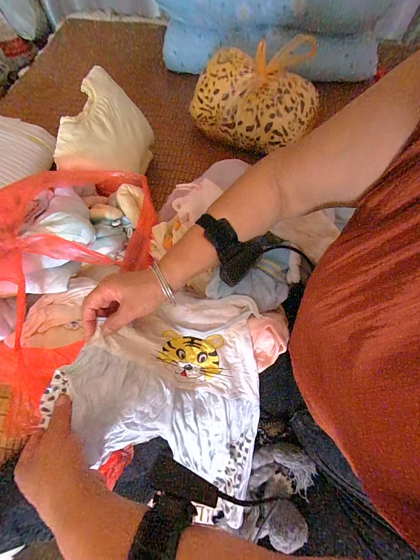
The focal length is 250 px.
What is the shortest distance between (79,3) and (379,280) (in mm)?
2290

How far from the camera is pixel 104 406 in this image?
1.042 ft

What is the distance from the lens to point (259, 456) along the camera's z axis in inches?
15.96

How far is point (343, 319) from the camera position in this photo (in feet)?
0.775

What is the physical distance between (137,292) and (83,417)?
16.2cm

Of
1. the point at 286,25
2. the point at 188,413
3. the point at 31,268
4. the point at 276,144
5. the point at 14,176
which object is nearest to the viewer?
the point at 188,413

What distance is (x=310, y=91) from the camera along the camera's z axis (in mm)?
686

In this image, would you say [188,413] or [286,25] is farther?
[286,25]

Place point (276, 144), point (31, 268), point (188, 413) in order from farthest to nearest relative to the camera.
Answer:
point (276, 144) > point (31, 268) > point (188, 413)

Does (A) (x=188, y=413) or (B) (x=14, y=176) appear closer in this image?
(A) (x=188, y=413)

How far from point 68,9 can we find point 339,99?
1932 mm

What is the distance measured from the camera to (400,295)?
0.194 meters

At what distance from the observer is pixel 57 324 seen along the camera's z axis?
0.461 metres

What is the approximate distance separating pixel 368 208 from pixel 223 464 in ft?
1.348

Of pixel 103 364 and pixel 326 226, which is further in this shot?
pixel 326 226

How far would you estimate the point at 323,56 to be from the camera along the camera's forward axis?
2.263 feet

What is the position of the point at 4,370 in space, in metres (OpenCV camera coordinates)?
(-0.315, 0.139, 0.388)

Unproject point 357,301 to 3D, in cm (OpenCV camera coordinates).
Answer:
(13.2, 1.9, 22.6)

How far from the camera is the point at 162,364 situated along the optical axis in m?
0.377

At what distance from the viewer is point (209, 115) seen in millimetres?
743

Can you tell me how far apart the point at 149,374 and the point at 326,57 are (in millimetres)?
912

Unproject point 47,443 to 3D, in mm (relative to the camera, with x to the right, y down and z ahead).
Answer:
(-179, 180, 279)

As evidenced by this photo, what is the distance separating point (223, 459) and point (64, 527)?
23.5 centimetres
